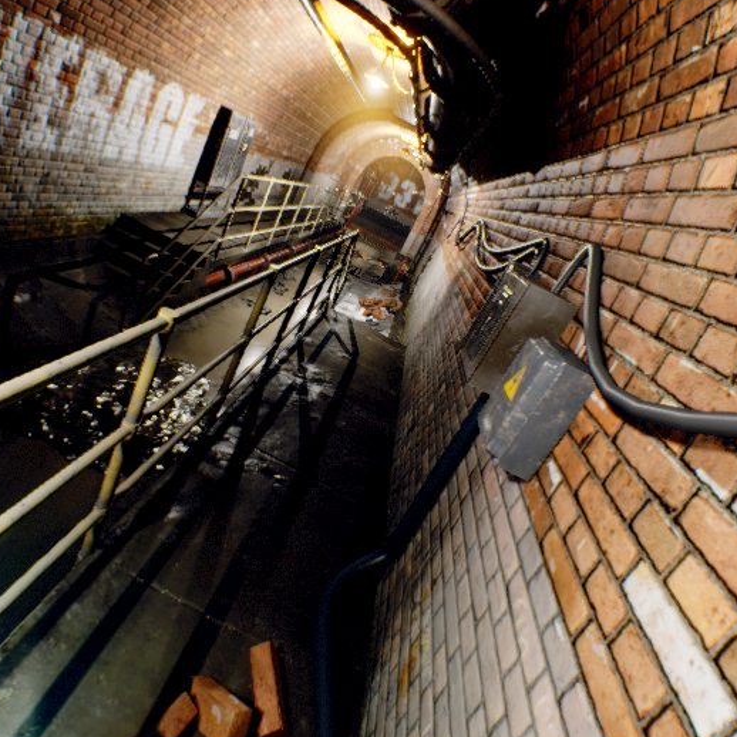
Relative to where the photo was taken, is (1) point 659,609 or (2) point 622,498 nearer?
(1) point 659,609

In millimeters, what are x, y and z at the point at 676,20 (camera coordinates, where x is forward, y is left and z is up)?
(1364, -919, 1045)

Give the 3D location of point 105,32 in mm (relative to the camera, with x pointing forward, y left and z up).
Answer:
(4353, 2718, 3484)

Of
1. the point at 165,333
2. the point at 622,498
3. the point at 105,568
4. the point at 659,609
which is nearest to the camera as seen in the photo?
the point at 659,609

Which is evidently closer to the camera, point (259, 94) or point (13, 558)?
point (13, 558)

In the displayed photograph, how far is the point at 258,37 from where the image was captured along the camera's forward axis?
21.1 feet

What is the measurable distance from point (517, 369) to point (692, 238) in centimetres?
63

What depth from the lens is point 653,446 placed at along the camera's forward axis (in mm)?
1082

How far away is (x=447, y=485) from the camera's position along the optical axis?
235cm

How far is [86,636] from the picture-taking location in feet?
5.82

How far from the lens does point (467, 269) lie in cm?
478

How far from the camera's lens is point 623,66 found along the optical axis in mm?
1723

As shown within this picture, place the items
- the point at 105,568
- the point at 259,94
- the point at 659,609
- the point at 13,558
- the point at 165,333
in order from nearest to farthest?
the point at 659,609 < the point at 165,333 < the point at 105,568 < the point at 13,558 < the point at 259,94

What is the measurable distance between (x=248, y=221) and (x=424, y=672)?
9.56 m

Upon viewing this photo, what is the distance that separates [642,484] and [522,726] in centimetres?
62

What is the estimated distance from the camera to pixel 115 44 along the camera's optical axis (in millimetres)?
4563

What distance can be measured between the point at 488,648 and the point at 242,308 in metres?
7.38

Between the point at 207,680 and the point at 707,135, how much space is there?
8.06ft

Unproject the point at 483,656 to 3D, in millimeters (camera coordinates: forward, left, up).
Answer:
(1389, -325, -827)

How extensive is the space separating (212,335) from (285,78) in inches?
211

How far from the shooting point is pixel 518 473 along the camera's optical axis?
1.55 meters

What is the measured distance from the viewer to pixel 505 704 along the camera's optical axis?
1.20 metres

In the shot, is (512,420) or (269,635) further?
(269,635)
